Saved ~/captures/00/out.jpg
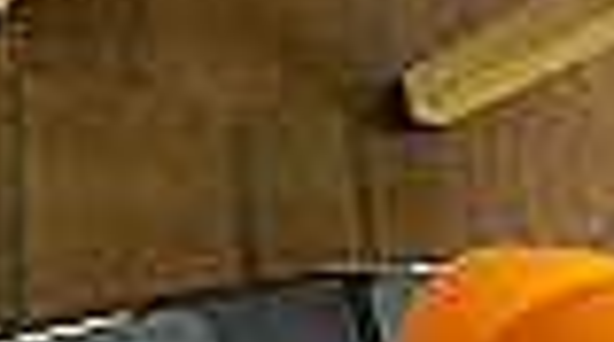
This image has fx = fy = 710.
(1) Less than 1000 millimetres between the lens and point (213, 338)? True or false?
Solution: True
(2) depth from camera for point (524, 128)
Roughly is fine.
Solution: Looks like 1373 millimetres.
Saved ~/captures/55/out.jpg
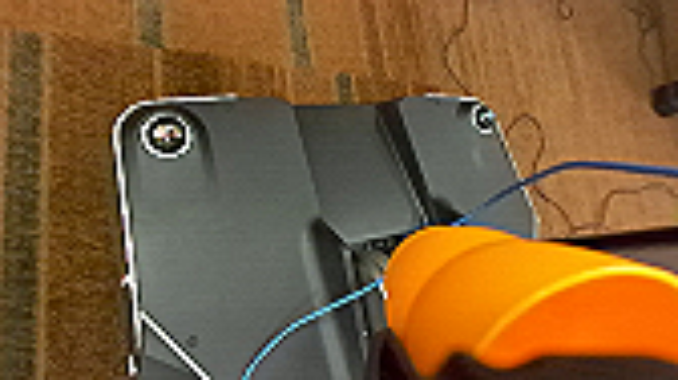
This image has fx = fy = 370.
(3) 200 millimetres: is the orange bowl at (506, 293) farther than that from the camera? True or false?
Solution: False
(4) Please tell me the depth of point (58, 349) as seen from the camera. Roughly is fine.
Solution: Looks like 566 millimetres.
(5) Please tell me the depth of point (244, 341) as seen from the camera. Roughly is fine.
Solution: Approximately 400 millimetres.
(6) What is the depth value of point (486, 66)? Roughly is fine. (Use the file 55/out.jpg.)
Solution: It's 1195 millimetres away.
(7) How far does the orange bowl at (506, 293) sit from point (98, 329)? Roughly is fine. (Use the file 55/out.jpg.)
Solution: I'd say 667 millimetres.
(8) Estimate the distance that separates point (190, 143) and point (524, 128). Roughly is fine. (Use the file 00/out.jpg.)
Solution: 701 millimetres or so.
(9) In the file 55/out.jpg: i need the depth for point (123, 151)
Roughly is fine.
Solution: Depth: 414 millimetres.
